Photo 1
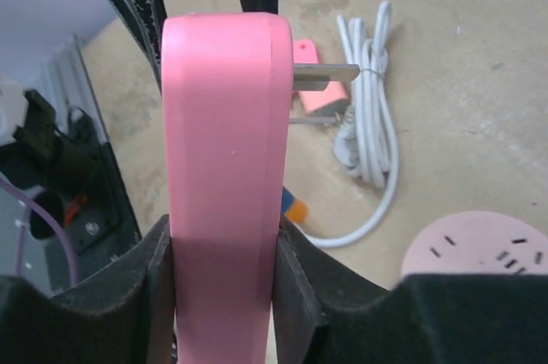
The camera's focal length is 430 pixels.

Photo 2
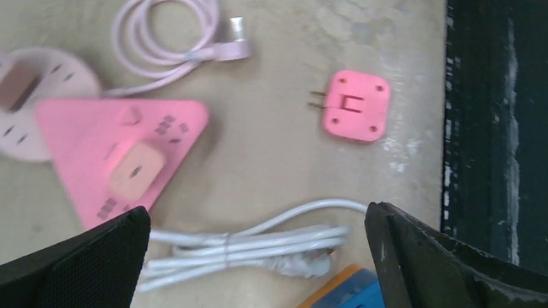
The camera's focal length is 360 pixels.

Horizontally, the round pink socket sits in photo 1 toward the right.
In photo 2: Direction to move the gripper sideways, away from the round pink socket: right.
